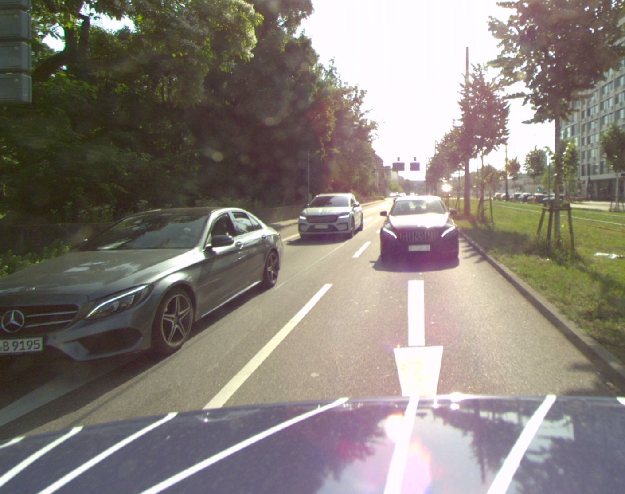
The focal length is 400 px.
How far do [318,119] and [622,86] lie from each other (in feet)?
201

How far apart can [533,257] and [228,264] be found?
6.11m

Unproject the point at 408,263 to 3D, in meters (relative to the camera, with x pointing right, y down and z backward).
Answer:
(2.29, 0.40, -9.30)

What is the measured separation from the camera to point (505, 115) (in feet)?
53.5

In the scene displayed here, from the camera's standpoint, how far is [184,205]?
18990 millimetres

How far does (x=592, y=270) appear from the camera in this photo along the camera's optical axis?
6.63 meters

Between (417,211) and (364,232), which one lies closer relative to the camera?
(417,211)

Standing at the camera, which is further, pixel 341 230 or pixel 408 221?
pixel 341 230

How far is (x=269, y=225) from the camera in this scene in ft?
71.0

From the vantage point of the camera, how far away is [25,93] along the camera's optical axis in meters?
8.43

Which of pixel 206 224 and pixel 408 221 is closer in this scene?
pixel 206 224

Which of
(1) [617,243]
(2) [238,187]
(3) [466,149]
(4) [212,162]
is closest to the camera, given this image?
(1) [617,243]

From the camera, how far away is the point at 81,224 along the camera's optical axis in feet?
42.5

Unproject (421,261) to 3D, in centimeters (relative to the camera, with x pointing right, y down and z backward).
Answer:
(262, 38, -935)

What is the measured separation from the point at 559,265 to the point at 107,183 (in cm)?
1287

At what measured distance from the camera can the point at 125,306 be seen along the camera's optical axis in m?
4.25

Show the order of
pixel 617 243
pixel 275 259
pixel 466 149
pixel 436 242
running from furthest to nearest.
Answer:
1. pixel 466 149
2. pixel 617 243
3. pixel 436 242
4. pixel 275 259

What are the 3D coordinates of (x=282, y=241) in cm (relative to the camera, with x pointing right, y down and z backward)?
(-89, -22, -1530)

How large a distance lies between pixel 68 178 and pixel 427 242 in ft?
34.8

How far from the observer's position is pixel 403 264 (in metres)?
9.23

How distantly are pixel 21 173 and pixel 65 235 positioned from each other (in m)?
3.61

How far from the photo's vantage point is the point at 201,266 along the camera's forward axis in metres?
5.32

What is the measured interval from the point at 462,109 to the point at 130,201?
12.6 m
